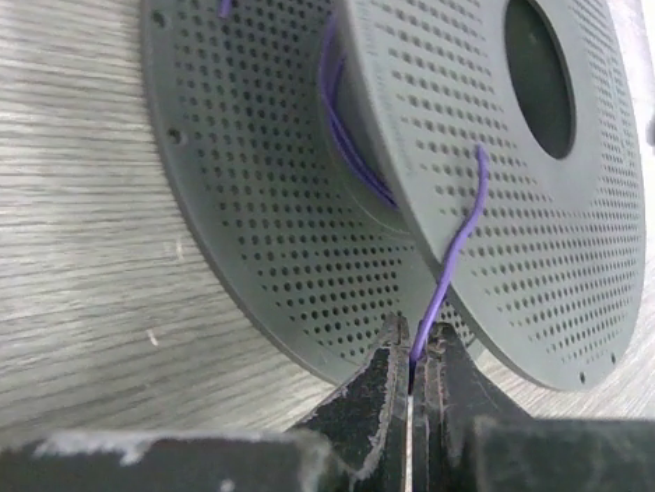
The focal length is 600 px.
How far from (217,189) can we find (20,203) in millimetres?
46

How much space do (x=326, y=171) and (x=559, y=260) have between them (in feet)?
0.257

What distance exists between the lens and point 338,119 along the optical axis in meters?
0.196

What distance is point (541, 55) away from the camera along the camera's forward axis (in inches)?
7.85

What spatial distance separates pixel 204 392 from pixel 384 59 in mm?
91

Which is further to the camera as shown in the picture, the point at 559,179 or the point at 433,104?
the point at 559,179

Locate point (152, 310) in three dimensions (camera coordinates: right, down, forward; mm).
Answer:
(-40, 15, 149)

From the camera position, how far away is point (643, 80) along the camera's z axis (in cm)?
57.4

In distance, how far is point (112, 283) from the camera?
5.66 inches

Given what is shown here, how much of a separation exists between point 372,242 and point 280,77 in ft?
0.197

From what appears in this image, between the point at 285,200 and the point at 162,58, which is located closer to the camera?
the point at 162,58

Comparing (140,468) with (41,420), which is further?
(41,420)

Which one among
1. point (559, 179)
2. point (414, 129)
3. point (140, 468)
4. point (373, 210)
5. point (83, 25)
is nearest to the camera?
point (140, 468)

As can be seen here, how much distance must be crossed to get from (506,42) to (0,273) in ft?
0.465

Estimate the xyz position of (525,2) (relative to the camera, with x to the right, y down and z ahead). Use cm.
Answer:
(6.4, -7.9, 18.9)

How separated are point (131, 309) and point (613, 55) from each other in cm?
21.8

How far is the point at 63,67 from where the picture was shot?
14.5 centimetres

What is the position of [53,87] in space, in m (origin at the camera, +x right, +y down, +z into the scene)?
(-0.058, -0.034, 0.142)

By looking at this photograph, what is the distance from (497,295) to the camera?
13.7 centimetres

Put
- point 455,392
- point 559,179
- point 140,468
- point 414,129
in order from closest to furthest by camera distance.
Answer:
1. point 140,468
2. point 455,392
3. point 414,129
4. point 559,179

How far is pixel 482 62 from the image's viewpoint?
150 mm

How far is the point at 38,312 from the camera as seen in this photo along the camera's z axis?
132mm

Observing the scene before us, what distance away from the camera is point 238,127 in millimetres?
176
